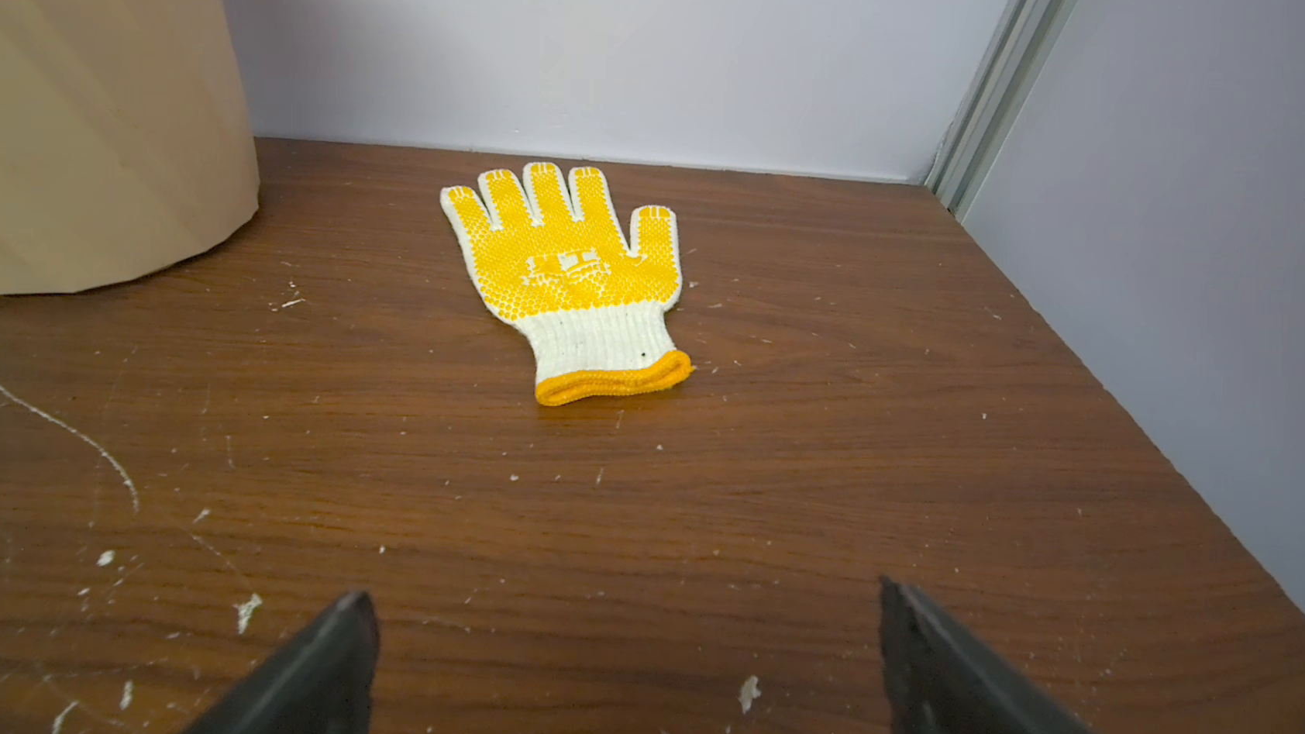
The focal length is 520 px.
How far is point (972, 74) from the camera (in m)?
0.428
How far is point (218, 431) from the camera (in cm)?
22.1
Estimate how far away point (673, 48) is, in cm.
42.1
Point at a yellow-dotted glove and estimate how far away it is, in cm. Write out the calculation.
Pixel: (586, 293)
Endpoints: (480, 293), (678, 264)
Span in pixels = sqrt((678 - 480)^2 + (293 - 264)^2) = 200 px
Actual span ≈ 12.1 cm
Distance from the camera = focal length * actual span / span in pixels = 520 * 12.1 / 200 = 31.5 cm
